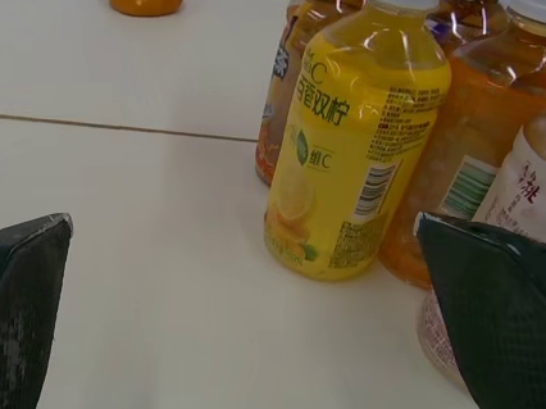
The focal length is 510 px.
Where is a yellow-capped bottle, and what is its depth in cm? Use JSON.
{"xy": [373, 81], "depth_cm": 19.7}
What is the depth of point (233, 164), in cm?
33.7
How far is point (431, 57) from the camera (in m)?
0.199
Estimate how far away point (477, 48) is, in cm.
21.0
